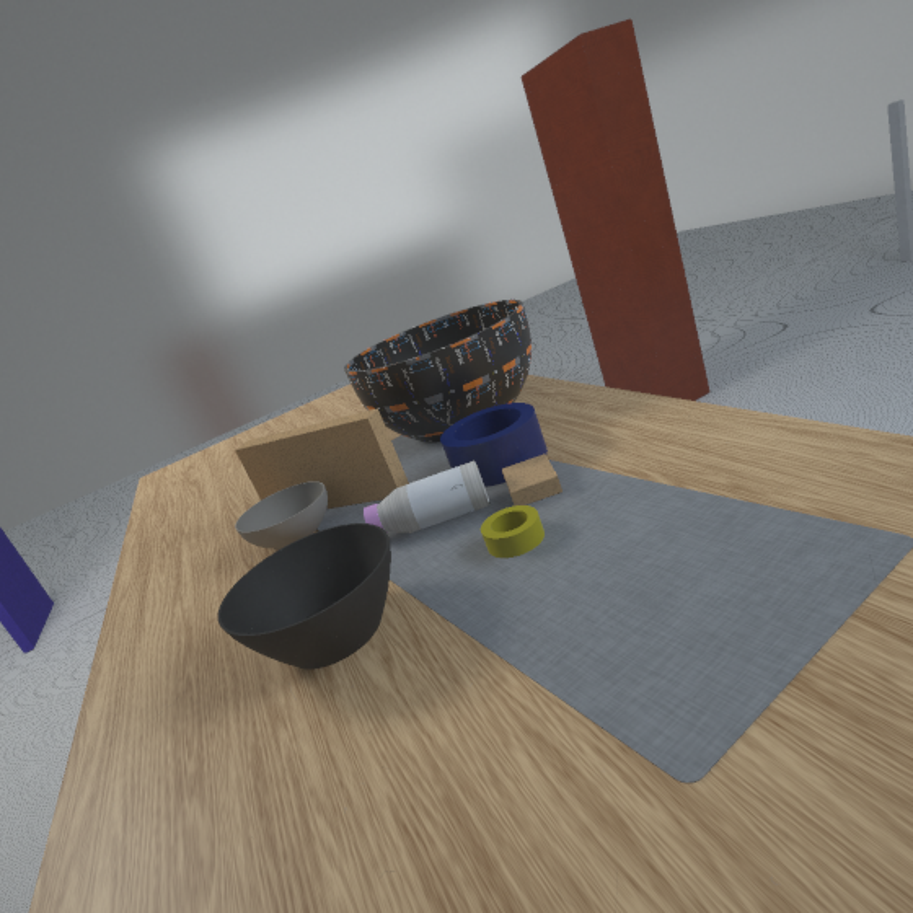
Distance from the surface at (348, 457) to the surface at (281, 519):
11.1 cm
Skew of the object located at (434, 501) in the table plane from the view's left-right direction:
4 degrees
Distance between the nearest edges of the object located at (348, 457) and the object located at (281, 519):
0.7 cm
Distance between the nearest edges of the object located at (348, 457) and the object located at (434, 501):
6.9 cm
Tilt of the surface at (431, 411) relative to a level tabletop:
67 degrees
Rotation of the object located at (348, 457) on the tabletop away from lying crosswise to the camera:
19 degrees
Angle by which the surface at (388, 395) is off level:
83 degrees
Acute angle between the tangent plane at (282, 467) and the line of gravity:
0 degrees
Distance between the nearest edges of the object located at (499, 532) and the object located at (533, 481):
3.1 cm
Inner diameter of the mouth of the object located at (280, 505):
9.9 cm
